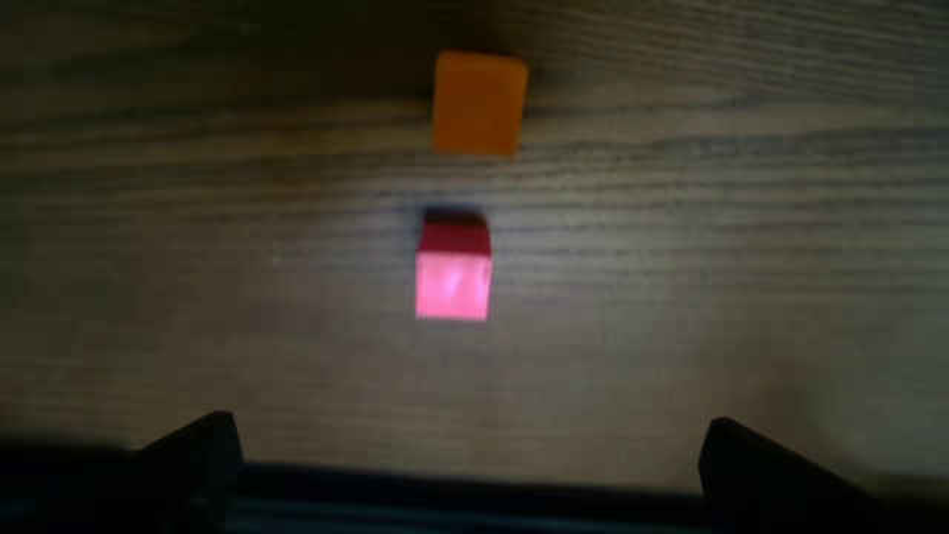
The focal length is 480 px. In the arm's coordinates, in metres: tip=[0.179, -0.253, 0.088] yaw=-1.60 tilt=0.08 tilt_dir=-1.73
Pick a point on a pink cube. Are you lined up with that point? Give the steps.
Pink cube: at (452, 260)
Spot straight below the gripper: (460, 276)
Error right in the picture ≈ -0.002 m
Error up in the picture ≈ 0.006 m
Picture right, in the arm's axes = (cos(yaw), sin(yaw)) = (cos(-1.60), sin(-1.60)) = (-0.029, -1.000)
Picture up, in the arm's axes = (-sin(yaw), cos(yaw)) = (1.000, -0.029)
Move = error right * picture right + error up * picture up = -0.002 * (-0.029, -1.000) + 0.006 * (1.000, -0.029) = (0.006, 0.002) m
Goal = tip + move = (0.179, -0.253) + (0.006, 0.002) = (0.185, -0.251) m
Distance to move = sqrt(0.006^2 + 0.002^2) = 0.006 m
Lined up (within 0.02 m)? 0.006 < 0.02, so yes
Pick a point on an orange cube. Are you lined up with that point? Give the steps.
Orange cube: at (479, 79)
Spot straight below the gripper: (460, 276)
Error right in the picture ≈ 0.007 m
Error up in the picture ≈ 0.061 m
Picture right, in the arm's axes = (cos(yaw), sin(yaw)) = (cos(-1.60), sin(-1.60)) = (-0.029, -1.000)
Picture up, in the arm's axes = (-sin(yaw), cos(yaw)) = (1.000, -0.029)
Move = error right * picture right + error up * picture up = 0.007 * (-0.029, -1.000) + 0.061 * (1.000, -0.029) = (0.061, -0.009) m
Goal = tip + move = (0.179, -0.253) + (0.061, -0.009) = (0.240, -0.262) m
Distance to move = sqrt(0.061^2 + (-0.009)^2) = 0.062 m
Lined up (within 0.02 m)? 0.062 >= 0.02, so no
